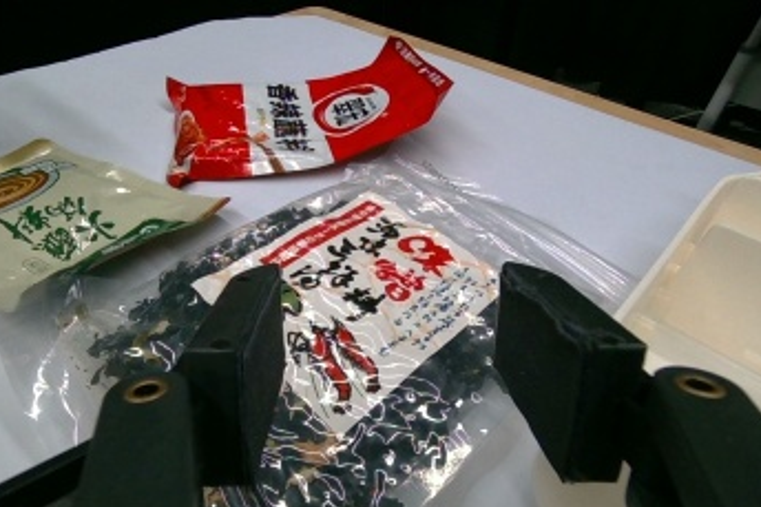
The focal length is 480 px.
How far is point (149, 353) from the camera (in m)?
0.199
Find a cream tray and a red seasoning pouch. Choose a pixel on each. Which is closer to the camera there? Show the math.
Cream tray: at (755, 275), depth ≈ 20.0 cm
Red seasoning pouch: at (308, 109), depth ≈ 40.2 cm
Depths: 20.0 < 40.2
Closer: cream tray
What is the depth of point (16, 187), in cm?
30.3
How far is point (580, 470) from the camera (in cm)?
7.4
